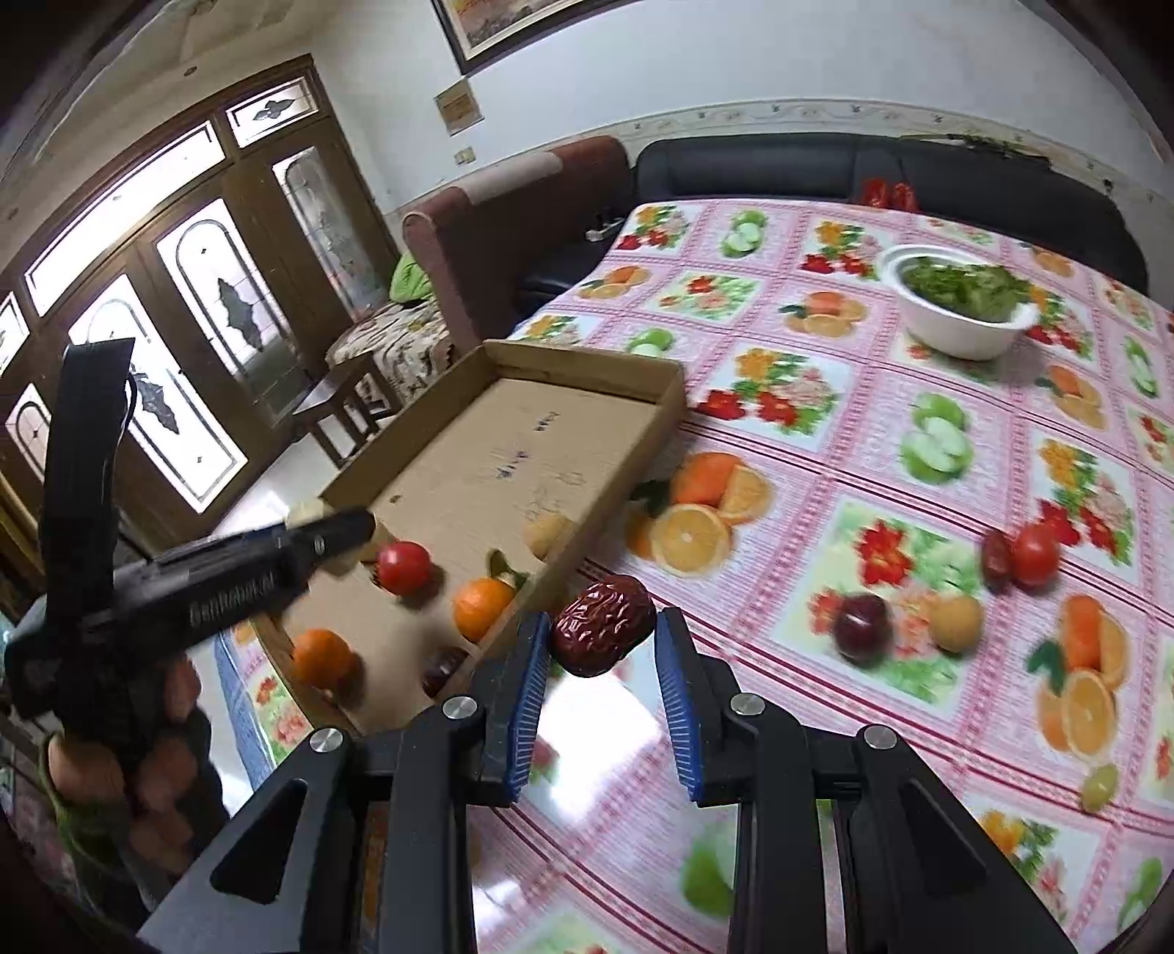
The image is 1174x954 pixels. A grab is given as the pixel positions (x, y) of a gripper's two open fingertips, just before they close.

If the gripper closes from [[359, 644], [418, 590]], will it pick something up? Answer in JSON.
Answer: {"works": false, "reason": "finger_hits_object"}

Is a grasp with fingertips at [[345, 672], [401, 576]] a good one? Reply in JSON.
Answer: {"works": false, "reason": "finger_hits_object"}

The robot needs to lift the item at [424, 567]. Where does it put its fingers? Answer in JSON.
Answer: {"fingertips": [[381, 625], [439, 532]]}

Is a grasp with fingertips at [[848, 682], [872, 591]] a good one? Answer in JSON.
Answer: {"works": true}

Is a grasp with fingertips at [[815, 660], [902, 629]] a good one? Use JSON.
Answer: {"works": true}

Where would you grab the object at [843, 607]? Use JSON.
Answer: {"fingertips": [[811, 607], [900, 659]]}

